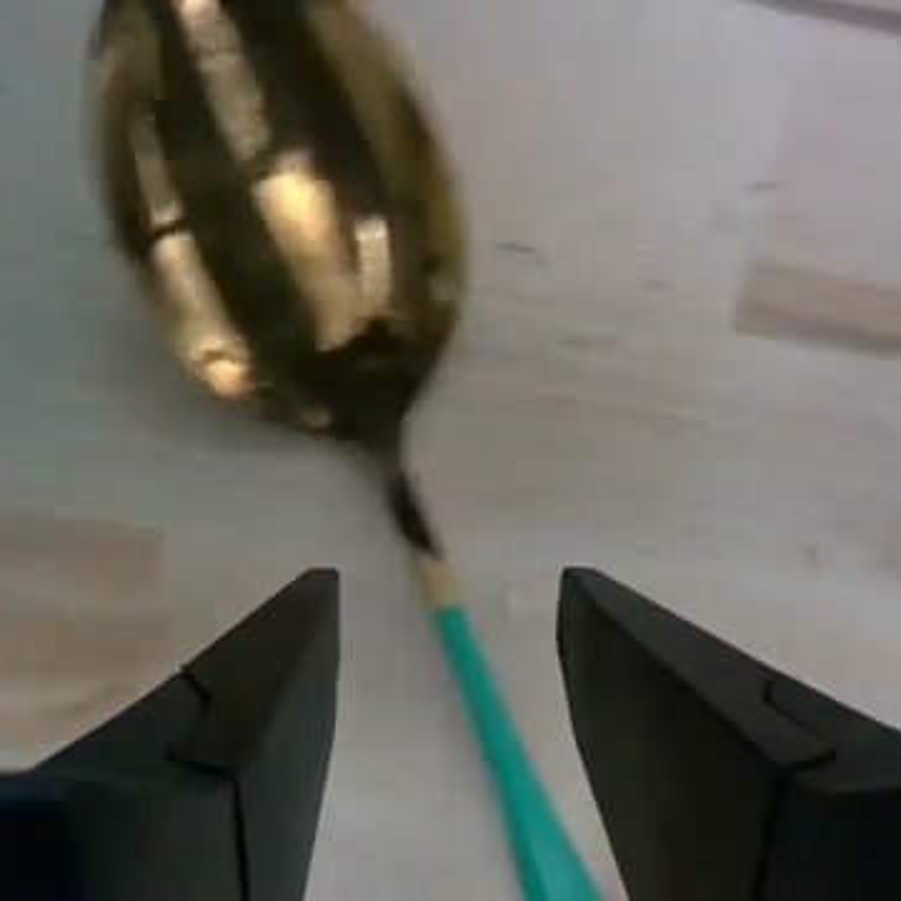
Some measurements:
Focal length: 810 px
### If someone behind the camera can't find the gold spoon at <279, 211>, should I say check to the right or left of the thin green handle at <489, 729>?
left

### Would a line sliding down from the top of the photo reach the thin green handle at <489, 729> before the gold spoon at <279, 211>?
no

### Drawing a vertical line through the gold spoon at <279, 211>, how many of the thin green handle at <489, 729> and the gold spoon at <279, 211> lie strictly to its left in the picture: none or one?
none

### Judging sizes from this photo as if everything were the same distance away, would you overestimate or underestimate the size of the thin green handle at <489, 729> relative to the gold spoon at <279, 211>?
underestimate

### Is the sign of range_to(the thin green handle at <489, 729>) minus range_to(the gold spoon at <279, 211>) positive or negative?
positive

